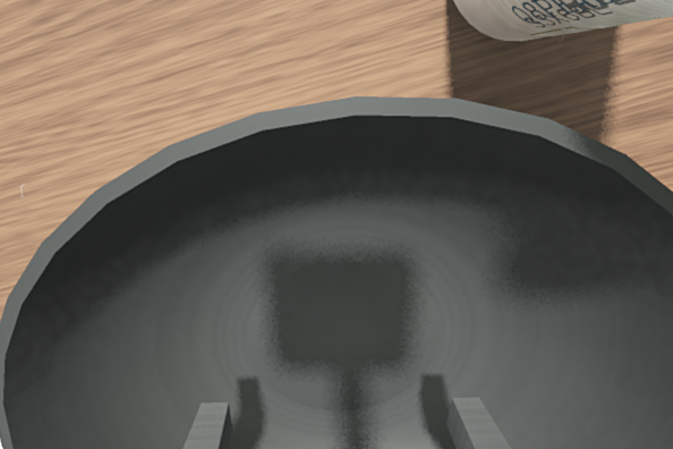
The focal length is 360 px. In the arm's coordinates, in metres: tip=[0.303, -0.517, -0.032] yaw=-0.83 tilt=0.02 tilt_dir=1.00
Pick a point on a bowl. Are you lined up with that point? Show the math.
Bowl: pixel (350, 316)
Going straight down, the gripper lands at: (332, 338)
Offset right in the image: about 0.007 m
Offset up in the image: about 0.011 m
Image right, in the arm's axes = (cos(yaw), sin(yaw)) = (cos(-0.83), sin(-0.83)) = (0.675, -0.738)
Image up, in the arm's axes = (-sin(yaw), cos(yaw)) = (0.738, 0.675)
Move = offset right * image right + offset up * image up = 0.007 * (0.675, -0.738) + 0.011 * (0.738, 0.675) = (0.013, 0.002) m
Goal = tip + move = (0.303, -0.517) + (0.013, 0.002) = (0.316, -0.515) m
Distance to move = sqrt(0.013^2 + 0.002^2) = 0.013 m
Lined up (within 0.02 m)? 0.013 < 0.02, so yes
